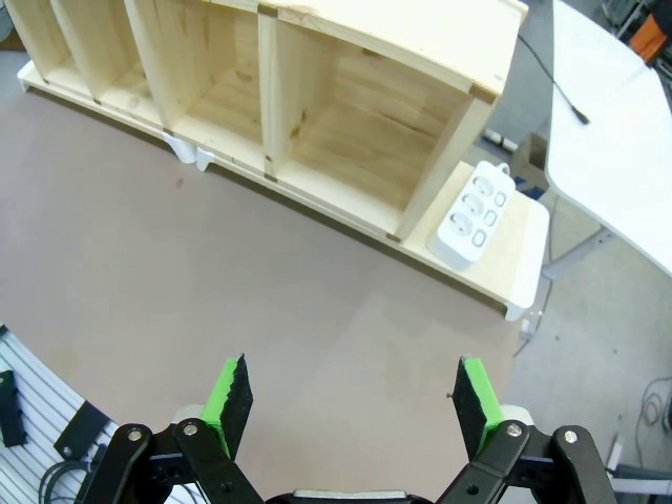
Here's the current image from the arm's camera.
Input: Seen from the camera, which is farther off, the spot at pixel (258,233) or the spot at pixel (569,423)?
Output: The spot at pixel (569,423) is more distant.
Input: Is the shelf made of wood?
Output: Yes, the shelf is made of light-coloured wood.
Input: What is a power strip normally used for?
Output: It is used to plug several electrical devices into one power source.
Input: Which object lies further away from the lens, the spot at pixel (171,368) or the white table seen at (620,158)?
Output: The white table seen at (620,158), it's more distant.
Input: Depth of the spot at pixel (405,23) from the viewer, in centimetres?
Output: 27.1 centimetres, roughly.
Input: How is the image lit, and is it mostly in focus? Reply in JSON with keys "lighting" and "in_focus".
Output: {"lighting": "bright", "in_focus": true}
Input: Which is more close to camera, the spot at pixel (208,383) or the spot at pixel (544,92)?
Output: The spot at pixel (208,383) is in front.
